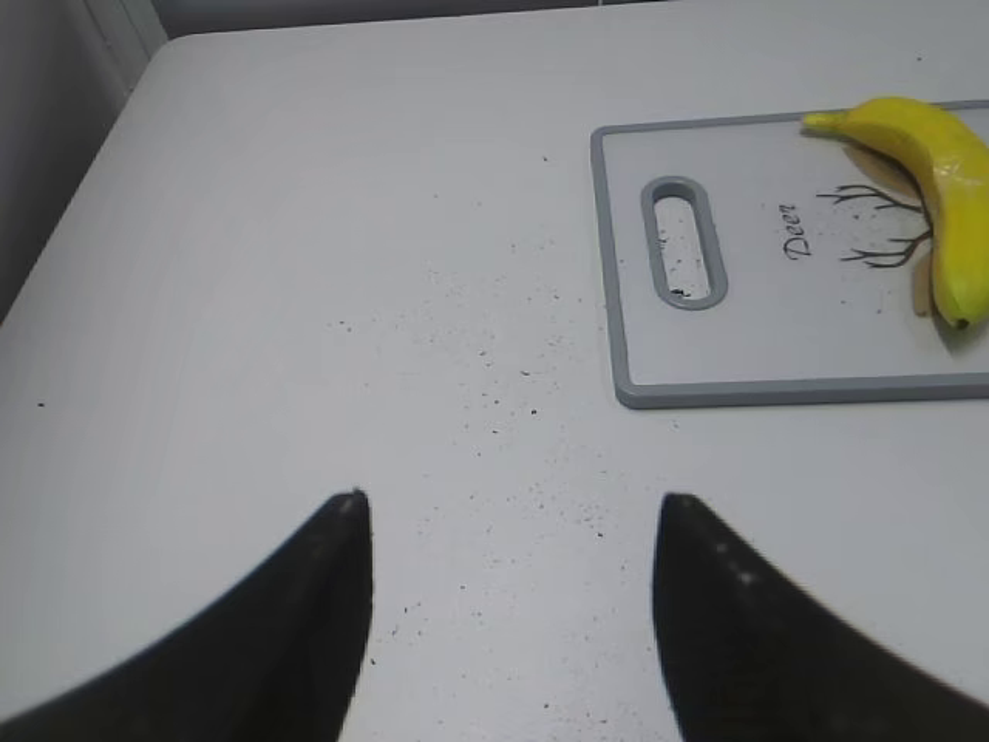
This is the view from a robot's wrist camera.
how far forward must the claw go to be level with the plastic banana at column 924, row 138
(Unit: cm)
35.5 centimetres
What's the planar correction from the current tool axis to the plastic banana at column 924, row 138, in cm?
right 24.1 centimetres; up 3.1 centimetres
